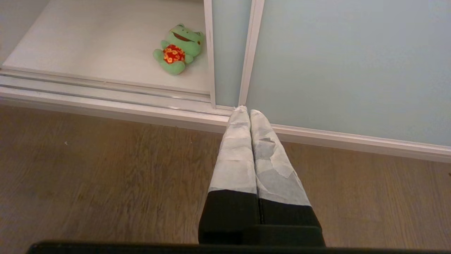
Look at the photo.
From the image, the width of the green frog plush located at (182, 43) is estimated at 6.2 inches.
